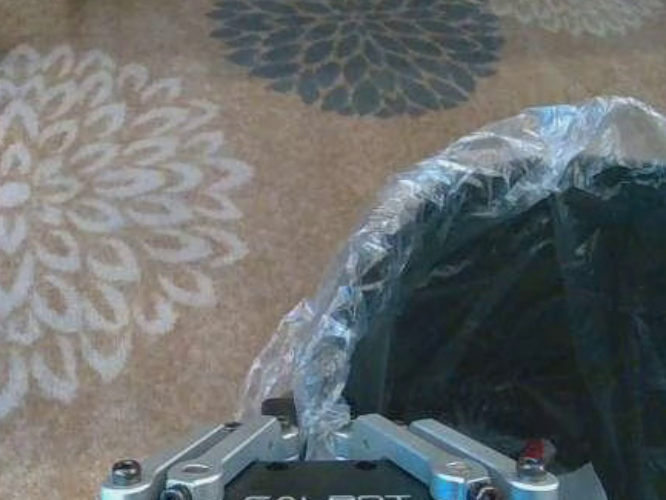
Prompt: I'm trying to figure out if the spot at (417, 200) or the spot at (362, 131) is closer to the camera. Which?
Response: the spot at (417, 200)

Prompt: Depth to the spot at (349, 194), please.
Response: about 24.4 inches

Prompt: Where along the depth axis is the spot at (96, 20), counting from the camera?
Response: about 28.6 inches

Prompt: If I drew a straight line from the spot at (488, 114) to the spot at (96, 20), how long would it be?
Response: about 19.1 inches

Prompt: Is the separation between the spot at (488, 114) and the camera under 40 inches?
Response: yes

Prompt: What's the range from the camera to the spot at (153, 183)?
Response: about 23.3 inches

Prompt: Tell me the distance from the viewpoint to the spot at (529, 240).
Response: about 8.9 inches

